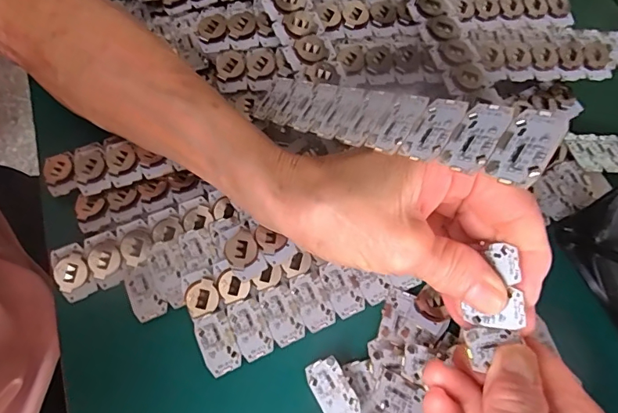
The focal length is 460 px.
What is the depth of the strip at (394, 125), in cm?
21.2
